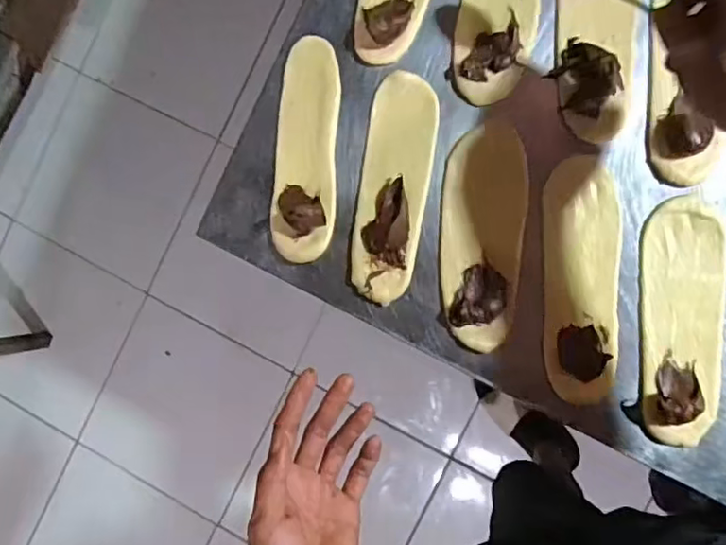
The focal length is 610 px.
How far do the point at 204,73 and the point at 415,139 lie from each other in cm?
116.3

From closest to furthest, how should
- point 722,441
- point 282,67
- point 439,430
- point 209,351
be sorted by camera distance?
point 722,441 → point 282,67 → point 439,430 → point 209,351

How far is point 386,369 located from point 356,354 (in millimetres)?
76

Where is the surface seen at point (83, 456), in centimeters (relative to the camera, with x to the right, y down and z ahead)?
(-70.1, 46.2, 152.8)

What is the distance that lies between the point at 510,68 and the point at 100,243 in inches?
54.73

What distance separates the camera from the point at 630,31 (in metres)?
0.515

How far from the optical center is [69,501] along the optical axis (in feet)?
4.975

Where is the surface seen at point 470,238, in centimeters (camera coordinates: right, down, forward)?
(9.5, -3.0, 53.6)

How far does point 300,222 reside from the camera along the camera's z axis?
53.4 centimetres

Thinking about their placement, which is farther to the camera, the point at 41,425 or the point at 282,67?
the point at 41,425

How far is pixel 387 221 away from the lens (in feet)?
1.762

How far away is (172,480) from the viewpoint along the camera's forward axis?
60.10 inches

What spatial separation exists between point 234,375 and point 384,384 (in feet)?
1.354

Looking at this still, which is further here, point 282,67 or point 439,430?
point 439,430

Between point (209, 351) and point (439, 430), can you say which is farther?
point (209, 351)

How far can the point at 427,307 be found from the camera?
0.539 meters

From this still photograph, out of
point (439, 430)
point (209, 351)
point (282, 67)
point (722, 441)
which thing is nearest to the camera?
point (722, 441)

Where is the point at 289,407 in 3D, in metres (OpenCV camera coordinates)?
(-0.057, 0.104, 0.471)

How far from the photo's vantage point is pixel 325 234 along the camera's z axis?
54.8cm

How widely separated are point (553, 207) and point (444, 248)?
100 mm

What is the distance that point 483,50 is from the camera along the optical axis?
536 millimetres

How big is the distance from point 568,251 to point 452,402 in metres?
0.911

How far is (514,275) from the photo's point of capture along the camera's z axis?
0.529 meters
